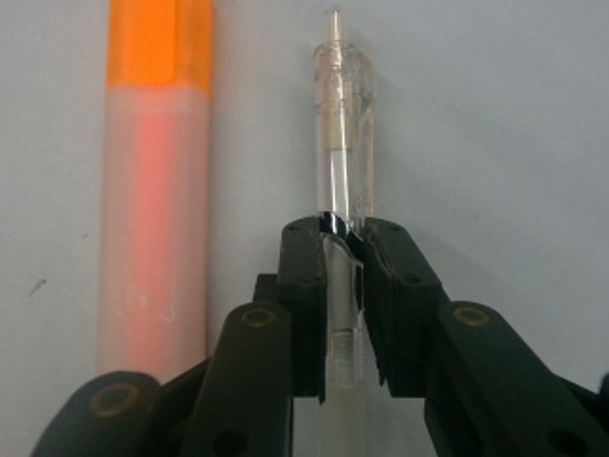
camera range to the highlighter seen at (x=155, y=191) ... 10 centimeters.
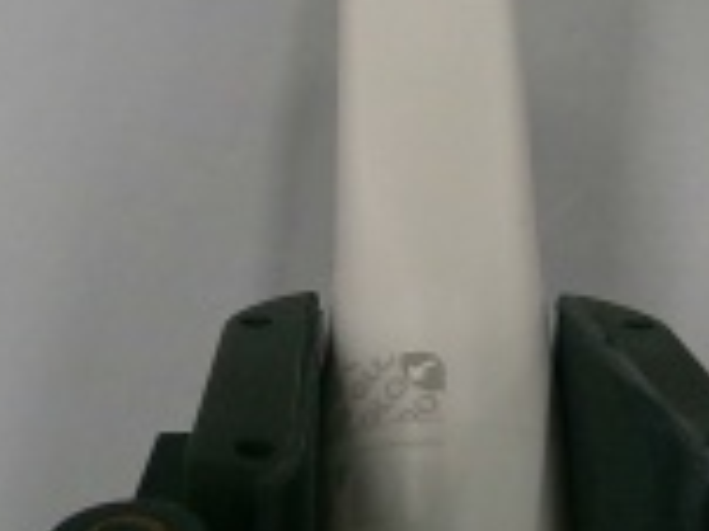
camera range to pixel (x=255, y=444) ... 8 centimeters.
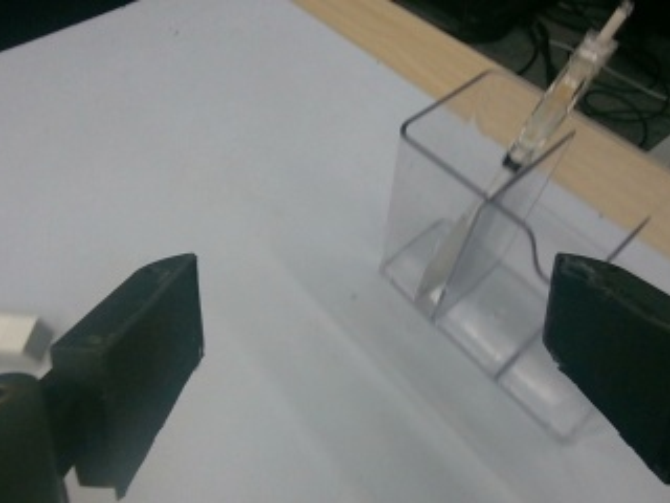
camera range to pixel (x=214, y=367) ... 22 centimeters.
